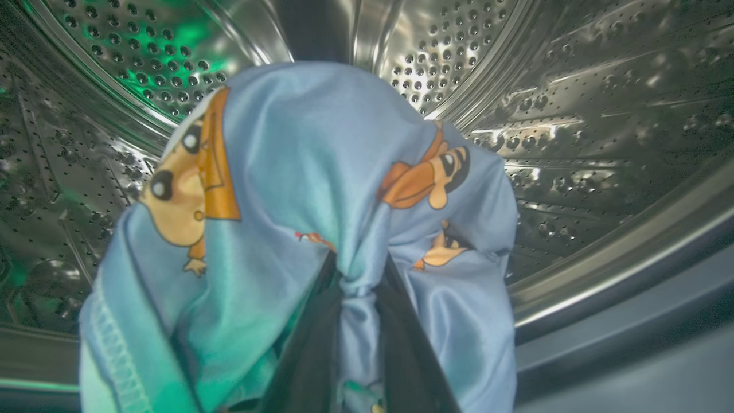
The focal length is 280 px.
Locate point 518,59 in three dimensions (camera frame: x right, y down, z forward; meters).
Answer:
(0.147, -0.135, 0.266)

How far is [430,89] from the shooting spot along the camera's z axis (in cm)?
30.5

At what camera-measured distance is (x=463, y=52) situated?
28.2 centimetres

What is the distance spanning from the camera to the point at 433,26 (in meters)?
0.264

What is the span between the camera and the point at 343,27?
0.232m

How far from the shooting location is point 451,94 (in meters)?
0.309

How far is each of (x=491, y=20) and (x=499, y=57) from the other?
35mm

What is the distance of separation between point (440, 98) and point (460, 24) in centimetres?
7.3

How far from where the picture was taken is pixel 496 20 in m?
0.261

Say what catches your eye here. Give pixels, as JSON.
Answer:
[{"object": "clothes", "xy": [298, 172]}]

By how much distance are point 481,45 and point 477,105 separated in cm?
5.8

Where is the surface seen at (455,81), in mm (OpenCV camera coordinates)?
(96, -127, 302)

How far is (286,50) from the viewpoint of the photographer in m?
0.239

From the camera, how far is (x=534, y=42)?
0.250m

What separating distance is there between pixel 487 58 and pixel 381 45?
0.112m
